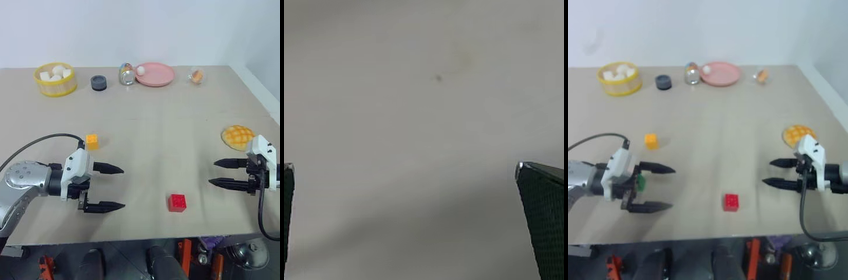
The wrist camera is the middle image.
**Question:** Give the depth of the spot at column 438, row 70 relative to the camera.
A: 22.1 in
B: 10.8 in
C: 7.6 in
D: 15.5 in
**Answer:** C

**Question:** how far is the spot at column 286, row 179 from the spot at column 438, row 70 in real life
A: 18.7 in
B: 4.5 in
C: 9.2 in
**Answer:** B

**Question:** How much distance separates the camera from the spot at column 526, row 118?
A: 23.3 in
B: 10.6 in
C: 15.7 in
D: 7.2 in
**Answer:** D

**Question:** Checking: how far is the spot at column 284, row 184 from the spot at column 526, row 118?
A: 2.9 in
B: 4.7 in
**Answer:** B

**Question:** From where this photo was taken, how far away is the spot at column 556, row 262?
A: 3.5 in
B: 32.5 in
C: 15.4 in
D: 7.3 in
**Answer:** A

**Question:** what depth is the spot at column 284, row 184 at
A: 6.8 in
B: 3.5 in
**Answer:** B

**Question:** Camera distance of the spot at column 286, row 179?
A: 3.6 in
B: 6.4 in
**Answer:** A

